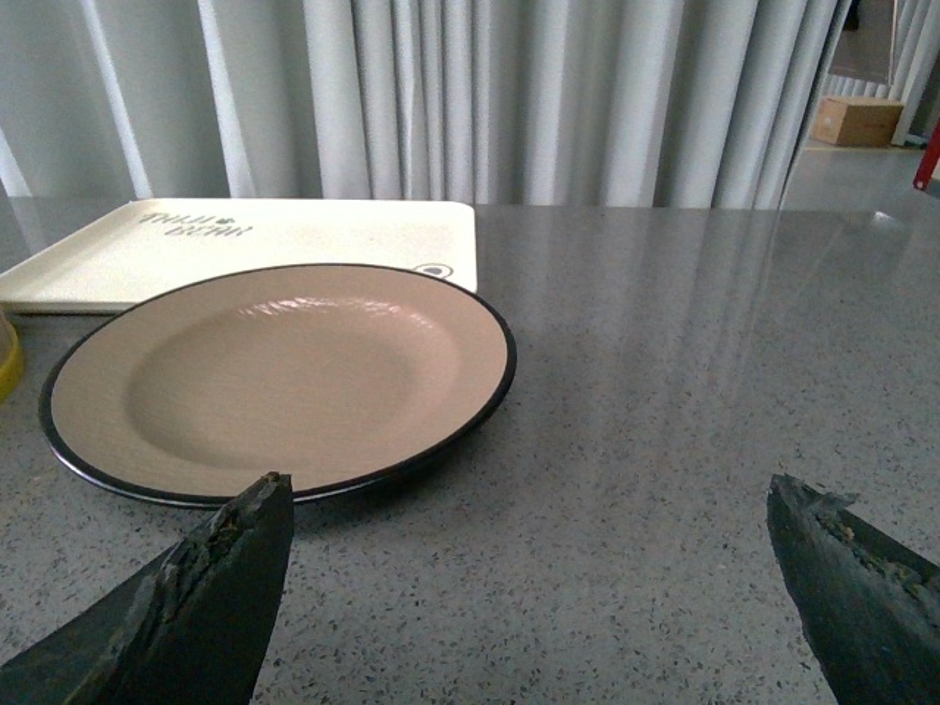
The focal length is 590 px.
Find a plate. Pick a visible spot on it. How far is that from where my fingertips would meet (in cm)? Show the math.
Where the fingertips would meet: pixel (516, 491), depth ≈ 10.0 cm
Plate: pixel (328, 375), depth ≈ 33.8 cm
Forward = object depth − fingertip depth = 33.8 − 10.0 = 23.8 cm
Right of the fingertips ≈ -9.0 cm
Down from the fingertips ≈ -1.3 cm
Distance = √(forward² + right² + down²) = √(23.8² + (-9.0)² + (-1.3)²) = 25.5 cm
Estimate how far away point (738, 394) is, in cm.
35.9
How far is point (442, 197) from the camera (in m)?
0.72
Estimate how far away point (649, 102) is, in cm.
65.2
